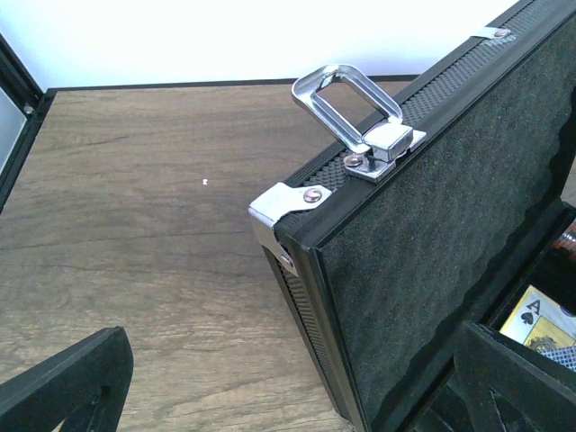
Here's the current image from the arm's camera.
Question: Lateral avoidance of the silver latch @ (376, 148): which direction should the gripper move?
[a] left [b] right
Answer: [a]

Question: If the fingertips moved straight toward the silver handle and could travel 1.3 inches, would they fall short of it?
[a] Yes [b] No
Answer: [a]

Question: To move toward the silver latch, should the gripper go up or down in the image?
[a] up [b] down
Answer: [a]

